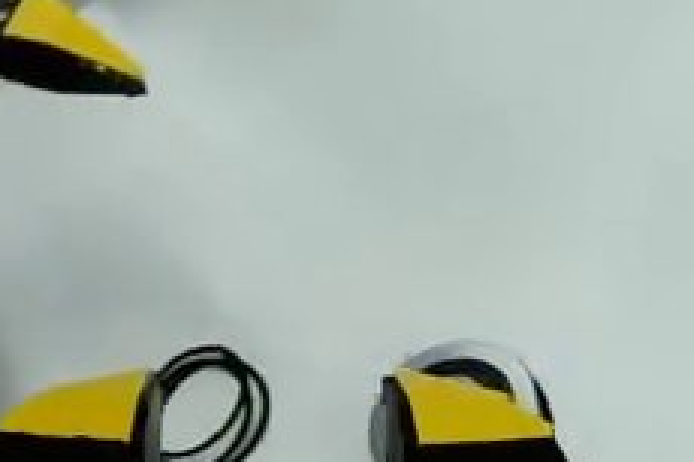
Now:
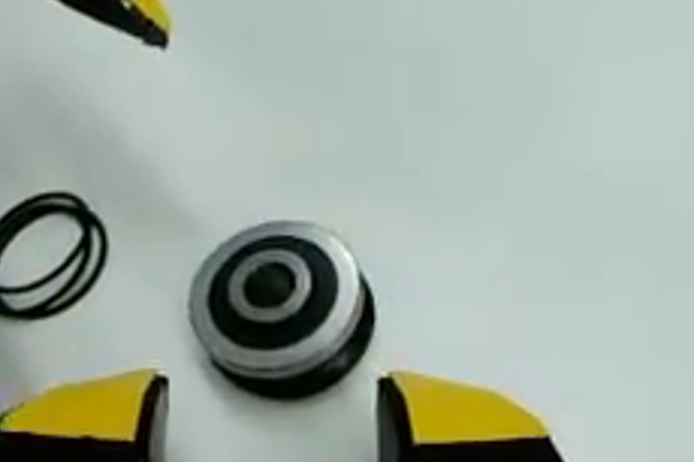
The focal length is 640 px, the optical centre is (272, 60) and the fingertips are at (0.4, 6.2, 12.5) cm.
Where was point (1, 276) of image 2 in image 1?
[167, 440]
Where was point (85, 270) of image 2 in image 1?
[251, 423]
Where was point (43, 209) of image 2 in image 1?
[192, 366]
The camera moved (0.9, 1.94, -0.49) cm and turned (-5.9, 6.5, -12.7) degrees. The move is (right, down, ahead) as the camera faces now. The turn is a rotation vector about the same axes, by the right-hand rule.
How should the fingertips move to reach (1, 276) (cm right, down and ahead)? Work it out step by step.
Match in image 1: (167, 440)
Lens distortion: too large to triangulate
Depth ≈ 18.6 cm
Right of the camera ≈ -8.8 cm
Down from the camera ≈ 7.0 cm
Offset = (right, down, depth) − fingertips = (-8.8, 7.0, 18.6) − (0.4, 6.2, 12.5) = (-9.2, 0.8, 6.1) cm
Between the fingers? no
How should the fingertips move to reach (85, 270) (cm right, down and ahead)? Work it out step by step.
Match in image 1: (251, 423)
Lens distortion: too large to triangulate
Depth ≈ 18.1 cm
Right of the camera ≈ -5.7 cm
Down from the camera ≈ 6.4 cm
Offset = (right, down, depth) − fingertips = (-5.7, 6.4, 18.1) − (0.4, 6.2, 12.5) = (-6.1, 0.2, 5.6) cm
Between the fingers? no
